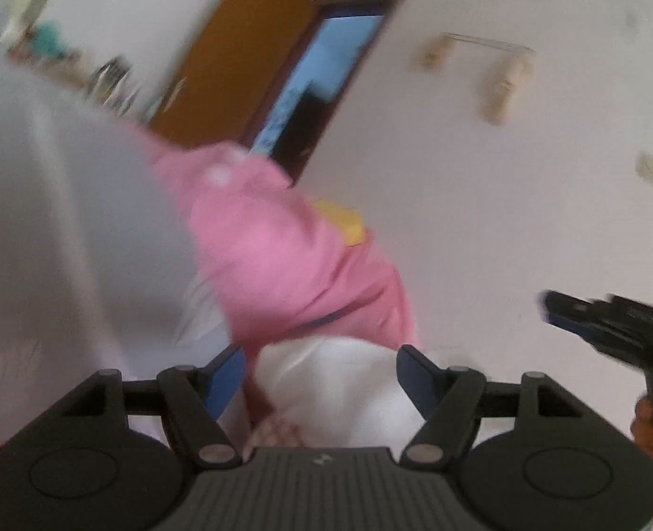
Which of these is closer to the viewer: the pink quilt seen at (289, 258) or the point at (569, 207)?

The pink quilt seen at (289, 258).

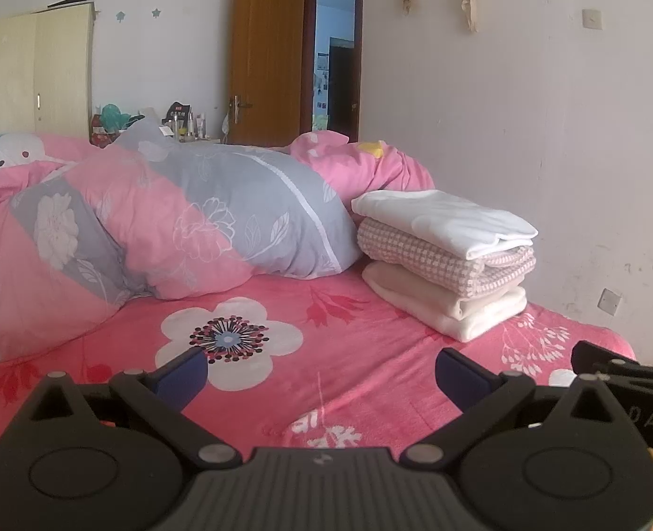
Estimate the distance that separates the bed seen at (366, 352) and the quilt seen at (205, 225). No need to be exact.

35 cm.

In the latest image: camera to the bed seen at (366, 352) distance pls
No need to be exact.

56 cm.

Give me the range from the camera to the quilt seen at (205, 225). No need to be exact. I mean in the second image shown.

58 cm.

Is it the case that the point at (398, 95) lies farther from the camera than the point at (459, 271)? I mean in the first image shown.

Yes.

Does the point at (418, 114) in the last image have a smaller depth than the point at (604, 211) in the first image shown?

No.

